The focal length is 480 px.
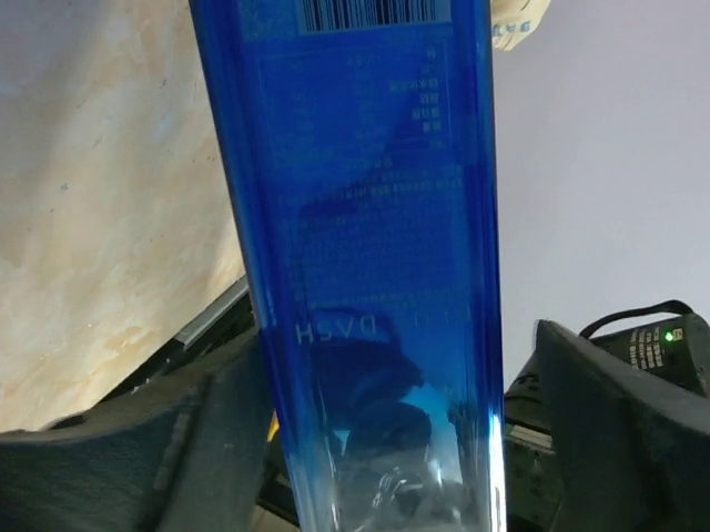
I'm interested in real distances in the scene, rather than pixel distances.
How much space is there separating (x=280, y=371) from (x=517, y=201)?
0.575 metres

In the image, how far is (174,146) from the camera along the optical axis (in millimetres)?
212

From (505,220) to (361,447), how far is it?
57.3 centimetres

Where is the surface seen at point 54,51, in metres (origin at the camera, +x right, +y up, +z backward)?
(-0.079, 0.057, -0.136)

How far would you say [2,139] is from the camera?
137 millimetres

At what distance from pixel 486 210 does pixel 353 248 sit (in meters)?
0.030

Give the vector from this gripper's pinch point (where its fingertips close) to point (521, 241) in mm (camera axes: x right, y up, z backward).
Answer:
(216, 54, -498)

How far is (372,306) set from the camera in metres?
0.106

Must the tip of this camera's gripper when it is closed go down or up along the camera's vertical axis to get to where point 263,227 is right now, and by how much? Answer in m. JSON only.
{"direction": "up", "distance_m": 0.027}

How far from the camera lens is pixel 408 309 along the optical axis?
107 mm

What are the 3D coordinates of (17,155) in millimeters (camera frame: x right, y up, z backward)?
(-94, 31, -144)

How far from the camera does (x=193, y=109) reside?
0.687 ft

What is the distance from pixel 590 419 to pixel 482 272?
0.125 ft

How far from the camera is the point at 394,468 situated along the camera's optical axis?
117 mm

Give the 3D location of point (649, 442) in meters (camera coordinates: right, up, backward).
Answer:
(0.046, -0.028, -0.070)

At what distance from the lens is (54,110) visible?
14.6 cm

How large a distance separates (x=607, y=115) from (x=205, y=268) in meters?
0.487

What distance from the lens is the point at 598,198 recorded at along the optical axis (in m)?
0.585

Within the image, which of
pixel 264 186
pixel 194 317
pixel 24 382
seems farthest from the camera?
pixel 194 317

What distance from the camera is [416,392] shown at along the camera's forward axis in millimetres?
112

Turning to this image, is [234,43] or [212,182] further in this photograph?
[212,182]

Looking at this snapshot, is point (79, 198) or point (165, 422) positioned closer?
point (165, 422)

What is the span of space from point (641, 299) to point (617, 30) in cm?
35.1

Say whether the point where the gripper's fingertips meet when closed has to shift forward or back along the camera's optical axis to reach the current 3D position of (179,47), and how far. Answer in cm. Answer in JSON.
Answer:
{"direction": "forward", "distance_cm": 3.1}

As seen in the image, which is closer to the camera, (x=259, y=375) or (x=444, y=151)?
(x=444, y=151)

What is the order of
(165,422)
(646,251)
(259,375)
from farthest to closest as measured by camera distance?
(646,251) > (259,375) > (165,422)

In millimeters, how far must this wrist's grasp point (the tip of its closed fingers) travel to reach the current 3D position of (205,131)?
142
